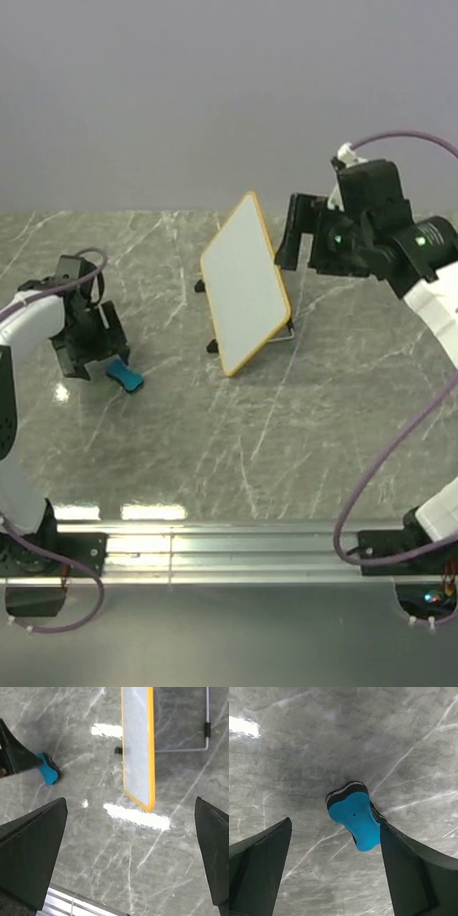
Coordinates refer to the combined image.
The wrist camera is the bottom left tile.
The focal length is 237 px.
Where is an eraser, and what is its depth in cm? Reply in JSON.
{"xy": [49, 769], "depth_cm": 50.2}
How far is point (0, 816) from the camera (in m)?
0.587
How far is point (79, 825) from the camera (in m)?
0.510
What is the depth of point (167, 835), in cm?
44.4
